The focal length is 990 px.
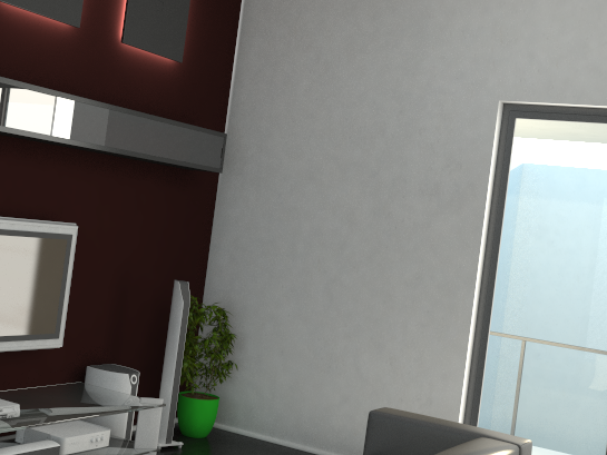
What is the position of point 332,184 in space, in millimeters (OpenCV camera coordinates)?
(218, -328, 7439)

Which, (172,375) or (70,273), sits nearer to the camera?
(70,273)

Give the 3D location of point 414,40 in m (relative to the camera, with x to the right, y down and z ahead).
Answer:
(0.81, -1.36, 7.18)

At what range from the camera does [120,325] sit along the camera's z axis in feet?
23.3

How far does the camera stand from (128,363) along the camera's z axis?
722 cm

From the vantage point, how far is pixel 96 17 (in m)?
6.50

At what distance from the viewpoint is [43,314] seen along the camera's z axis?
6.13 m

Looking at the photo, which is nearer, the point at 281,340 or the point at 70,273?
the point at 70,273

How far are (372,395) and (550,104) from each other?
2.42 m

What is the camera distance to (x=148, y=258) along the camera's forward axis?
7286mm

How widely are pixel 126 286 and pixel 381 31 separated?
2648 mm

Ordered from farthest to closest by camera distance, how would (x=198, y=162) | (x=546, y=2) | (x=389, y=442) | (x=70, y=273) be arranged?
(x=198, y=162), (x=546, y=2), (x=70, y=273), (x=389, y=442)

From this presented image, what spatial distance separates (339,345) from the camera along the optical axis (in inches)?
289

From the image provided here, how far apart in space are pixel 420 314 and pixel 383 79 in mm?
1745

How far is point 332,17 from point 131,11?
5.30ft

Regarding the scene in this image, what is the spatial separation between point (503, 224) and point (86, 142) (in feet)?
9.49

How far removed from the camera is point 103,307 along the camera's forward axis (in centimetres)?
691

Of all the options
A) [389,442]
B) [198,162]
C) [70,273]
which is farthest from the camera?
[198,162]

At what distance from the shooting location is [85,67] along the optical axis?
6.47m

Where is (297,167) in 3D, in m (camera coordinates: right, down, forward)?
(-0.04, -0.46, 7.59)

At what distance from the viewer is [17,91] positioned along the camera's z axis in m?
5.60

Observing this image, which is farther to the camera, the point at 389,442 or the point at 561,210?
the point at 561,210

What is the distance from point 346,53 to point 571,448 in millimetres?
3249
